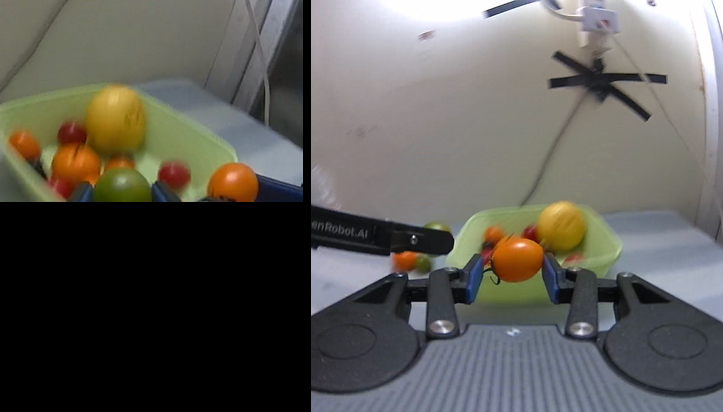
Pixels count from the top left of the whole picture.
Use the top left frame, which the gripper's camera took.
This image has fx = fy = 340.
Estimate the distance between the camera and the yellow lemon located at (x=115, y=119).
From where the picture was taken, the yellow lemon located at (x=115, y=119) is about 31cm away.

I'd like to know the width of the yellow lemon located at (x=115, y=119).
The true width of the yellow lemon located at (x=115, y=119) is 6cm.

